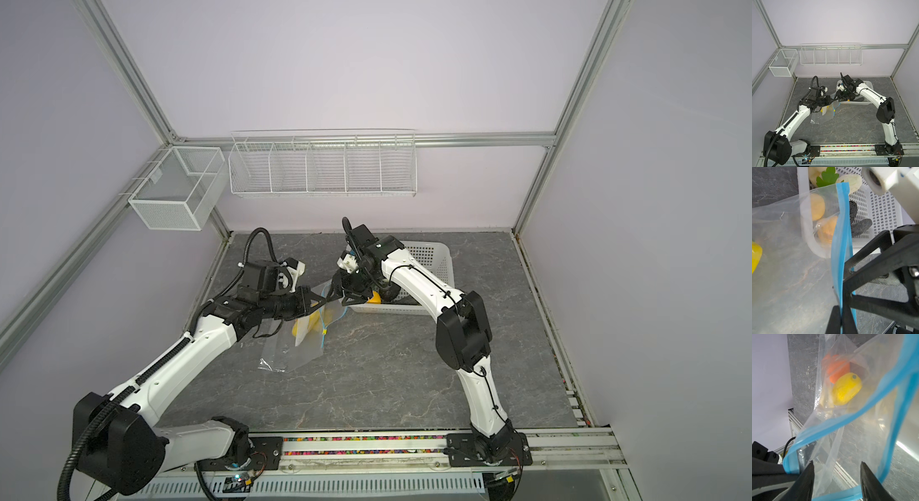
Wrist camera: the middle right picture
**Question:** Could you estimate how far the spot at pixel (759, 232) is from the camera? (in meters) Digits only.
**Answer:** 0.226

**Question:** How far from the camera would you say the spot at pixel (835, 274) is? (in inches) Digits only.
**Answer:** 4.0

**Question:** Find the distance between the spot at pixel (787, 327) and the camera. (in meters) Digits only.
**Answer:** 0.247

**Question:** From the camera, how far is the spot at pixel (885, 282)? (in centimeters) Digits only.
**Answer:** 15.2

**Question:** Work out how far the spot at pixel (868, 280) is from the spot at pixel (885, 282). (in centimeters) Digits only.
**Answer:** 7.2

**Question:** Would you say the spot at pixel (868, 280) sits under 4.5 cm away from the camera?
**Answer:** No.

